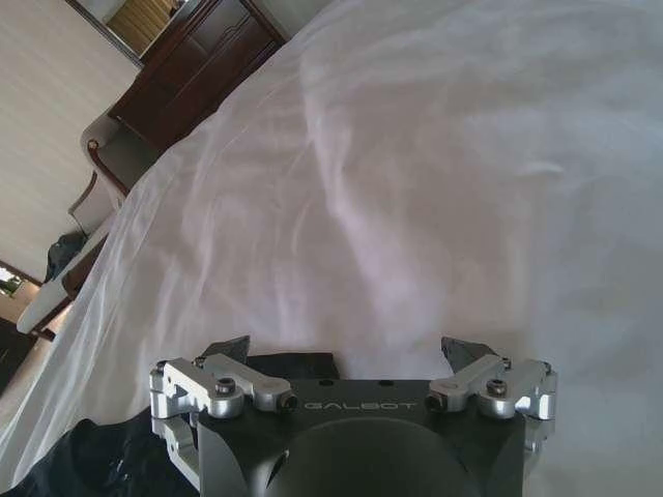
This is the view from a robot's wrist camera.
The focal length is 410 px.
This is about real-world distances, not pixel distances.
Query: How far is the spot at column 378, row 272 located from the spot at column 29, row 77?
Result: 141.8 in or so.
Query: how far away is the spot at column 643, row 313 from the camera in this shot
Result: Somewhere near 6.4 in.
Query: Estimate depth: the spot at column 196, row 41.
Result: The spot at column 196, row 41 sits about 95.8 in away.
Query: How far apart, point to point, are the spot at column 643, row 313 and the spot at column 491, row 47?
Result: It's about 10.7 in.
